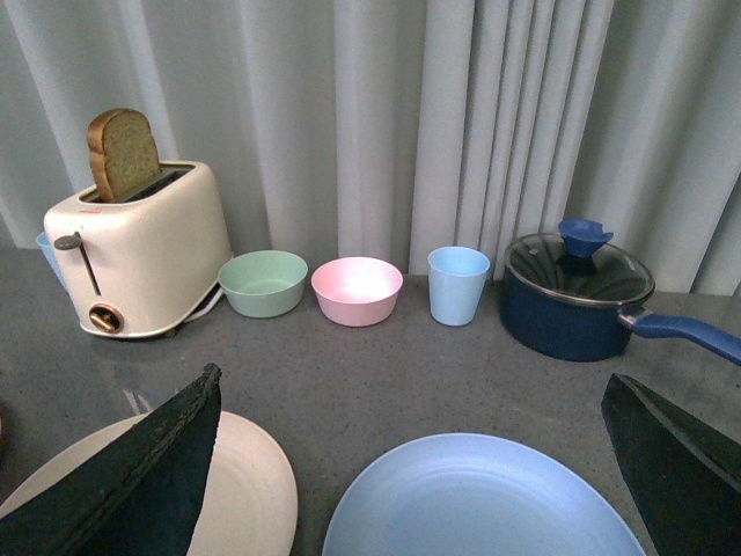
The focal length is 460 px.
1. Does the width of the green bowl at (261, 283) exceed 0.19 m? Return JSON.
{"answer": false}
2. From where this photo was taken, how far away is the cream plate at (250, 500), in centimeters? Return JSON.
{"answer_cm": 35.9}
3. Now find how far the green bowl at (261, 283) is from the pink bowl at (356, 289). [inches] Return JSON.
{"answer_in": 5.3}
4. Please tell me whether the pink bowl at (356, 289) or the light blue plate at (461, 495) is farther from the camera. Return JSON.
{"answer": "pink bowl"}
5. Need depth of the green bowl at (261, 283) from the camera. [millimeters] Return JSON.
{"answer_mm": 649}
